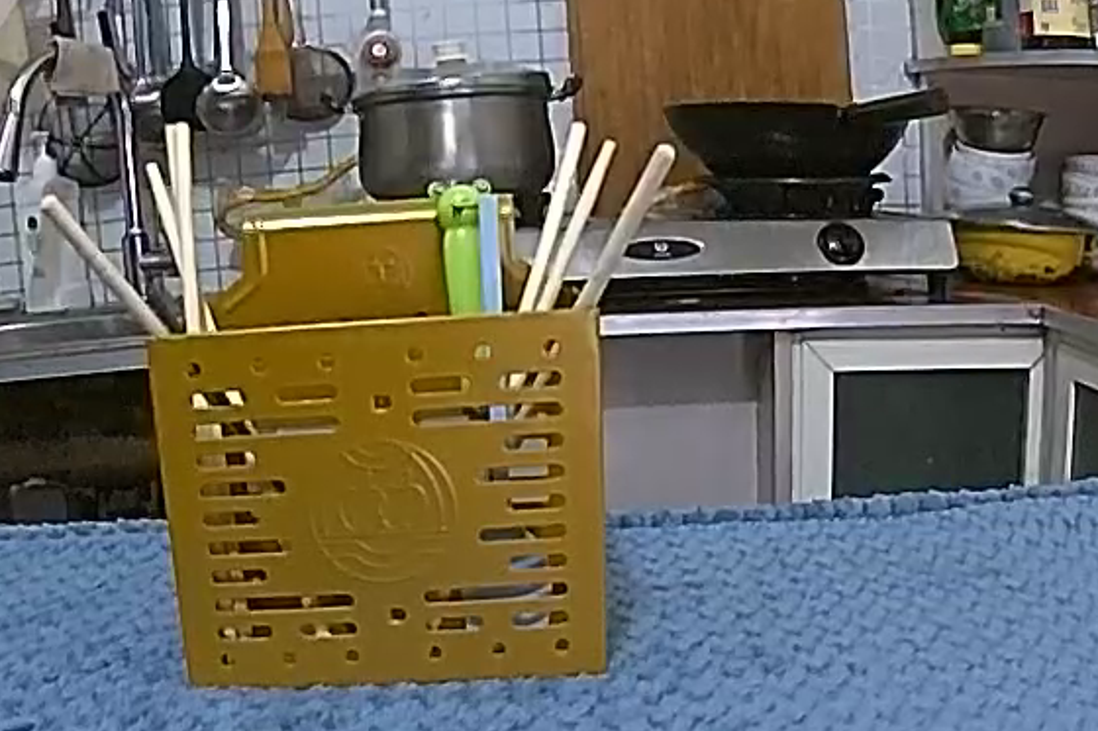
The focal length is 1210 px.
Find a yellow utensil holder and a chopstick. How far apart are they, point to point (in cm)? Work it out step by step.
Yellow utensil holder: pixel (379, 494), depth ≈ 40.4 cm
Chopstick: pixel (587, 308), depth ≈ 38.3 cm
Gap in the image plane ≈ 9.0 cm
Depth gap = 40.4 - 38.3 = 2.1 cm
Distance = √(gap in the image plane² + depth gap²) = √(9.0² + 2.1²) = 9.2 cm
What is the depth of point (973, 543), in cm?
48.3
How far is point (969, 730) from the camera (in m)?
0.325
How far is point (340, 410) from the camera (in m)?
0.395
